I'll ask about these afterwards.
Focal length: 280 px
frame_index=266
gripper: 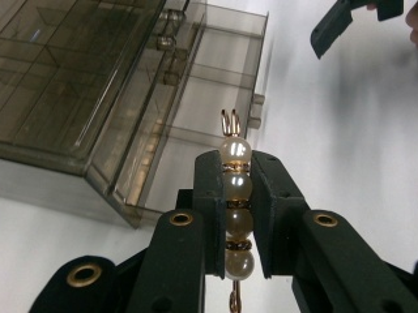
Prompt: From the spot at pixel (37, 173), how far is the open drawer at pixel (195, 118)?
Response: 0.152 metres

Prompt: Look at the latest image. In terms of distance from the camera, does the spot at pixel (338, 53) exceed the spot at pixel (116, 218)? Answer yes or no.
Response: yes

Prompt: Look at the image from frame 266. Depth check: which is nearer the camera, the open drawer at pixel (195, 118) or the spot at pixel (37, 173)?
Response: the spot at pixel (37, 173)

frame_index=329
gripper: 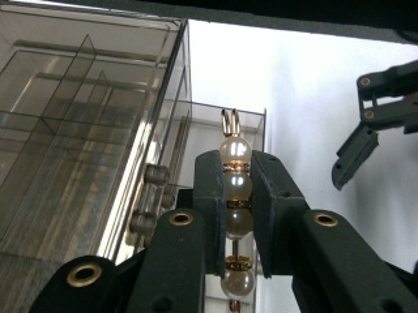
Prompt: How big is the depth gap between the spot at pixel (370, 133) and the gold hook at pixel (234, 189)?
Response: 0.077 metres

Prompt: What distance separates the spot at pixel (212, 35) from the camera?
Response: 0.326 metres

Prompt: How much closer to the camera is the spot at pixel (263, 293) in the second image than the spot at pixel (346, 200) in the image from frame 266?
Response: 0.031 metres

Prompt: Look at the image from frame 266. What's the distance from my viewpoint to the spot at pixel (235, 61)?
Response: 0.290 metres

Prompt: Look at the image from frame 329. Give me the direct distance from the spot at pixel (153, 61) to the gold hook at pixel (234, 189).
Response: 0.143 metres

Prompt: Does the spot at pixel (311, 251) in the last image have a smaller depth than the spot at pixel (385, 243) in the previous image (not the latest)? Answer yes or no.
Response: yes

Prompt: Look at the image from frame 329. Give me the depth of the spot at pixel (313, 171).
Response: 0.246 metres

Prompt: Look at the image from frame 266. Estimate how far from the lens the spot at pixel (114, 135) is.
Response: 0.147 metres

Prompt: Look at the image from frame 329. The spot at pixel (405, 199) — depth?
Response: 0.237 metres

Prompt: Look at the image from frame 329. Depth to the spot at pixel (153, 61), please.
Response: 0.201 metres

